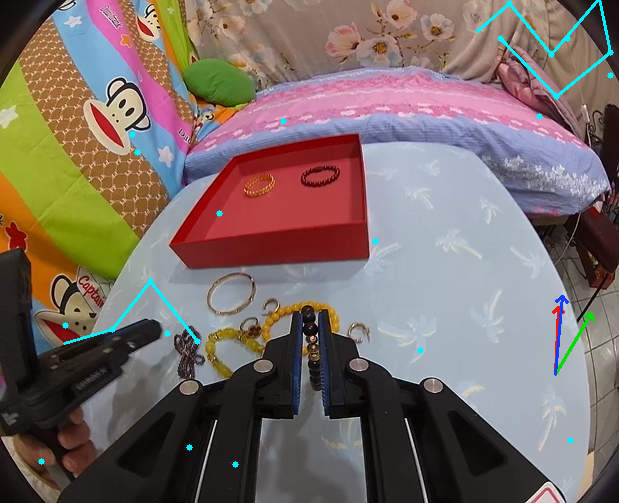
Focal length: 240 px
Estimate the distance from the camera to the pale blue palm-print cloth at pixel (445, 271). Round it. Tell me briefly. It's about 21 centimeters away.
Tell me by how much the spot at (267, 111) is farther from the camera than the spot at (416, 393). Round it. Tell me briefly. Approximately 60 centimeters.
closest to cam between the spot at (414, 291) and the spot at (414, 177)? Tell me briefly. The spot at (414, 291) is closer.
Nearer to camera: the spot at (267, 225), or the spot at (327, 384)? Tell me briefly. The spot at (327, 384) is nearer.
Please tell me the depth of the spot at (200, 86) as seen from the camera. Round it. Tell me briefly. It's about 70 centimeters away.
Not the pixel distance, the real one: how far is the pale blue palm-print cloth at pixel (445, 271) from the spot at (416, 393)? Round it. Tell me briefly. 18 centimeters
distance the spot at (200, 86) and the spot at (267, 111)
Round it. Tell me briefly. Approximately 37 centimeters.
